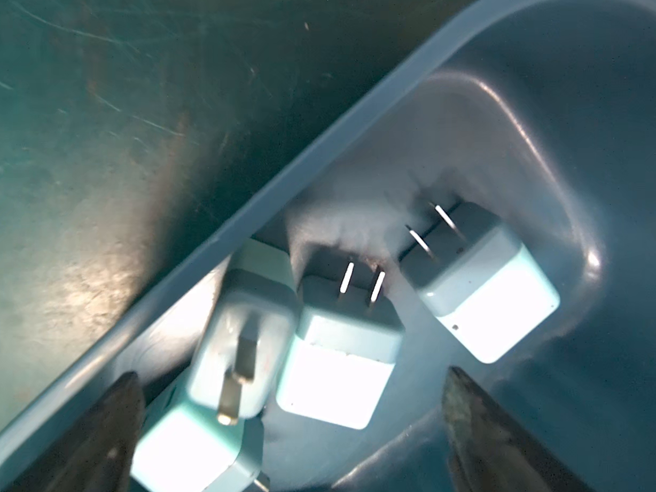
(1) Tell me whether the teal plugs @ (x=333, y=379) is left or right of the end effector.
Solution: right
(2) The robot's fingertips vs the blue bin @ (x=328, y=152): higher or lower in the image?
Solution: lower
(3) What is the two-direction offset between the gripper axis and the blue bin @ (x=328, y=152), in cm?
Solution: 0.5 cm right, then 5.8 cm up
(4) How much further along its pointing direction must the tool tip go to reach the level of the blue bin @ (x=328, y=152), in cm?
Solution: around 2.0 cm
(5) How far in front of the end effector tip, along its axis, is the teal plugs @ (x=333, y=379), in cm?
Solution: around 3.7 cm
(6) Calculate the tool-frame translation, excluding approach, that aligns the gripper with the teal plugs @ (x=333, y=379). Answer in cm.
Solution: 1.4 cm right, then 3.8 cm down
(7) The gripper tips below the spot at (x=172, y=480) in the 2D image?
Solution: no
